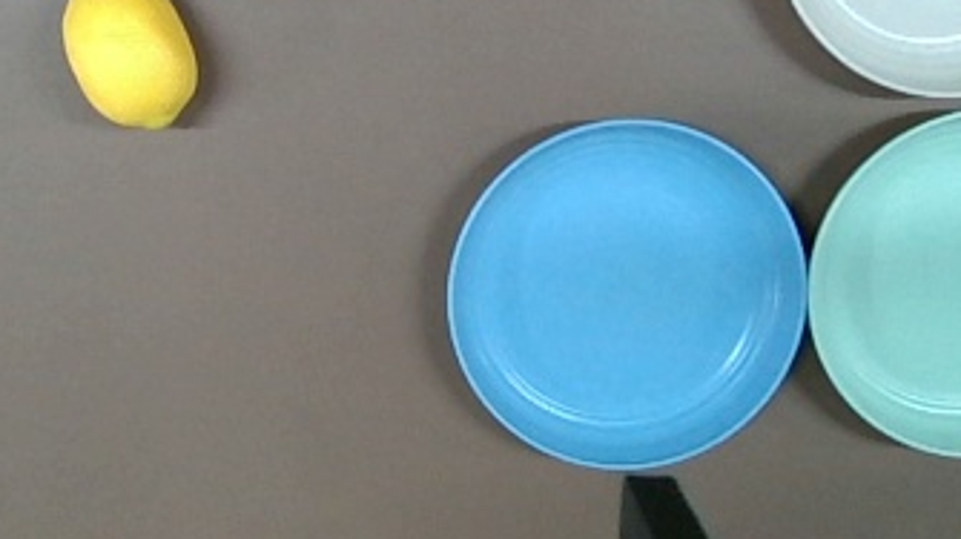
Should you shift left or right to be lined up with the lemon? Answer: left
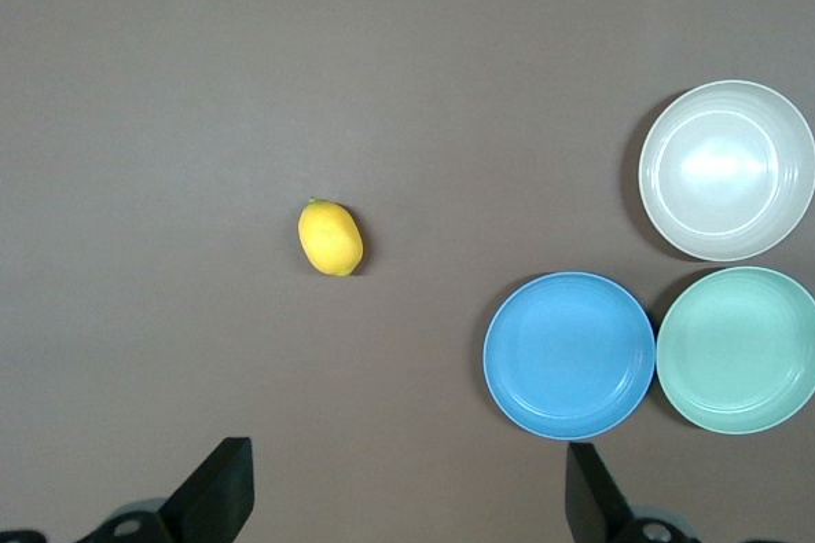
Should you shift left or right to be lined up with the lemon? Answer: left
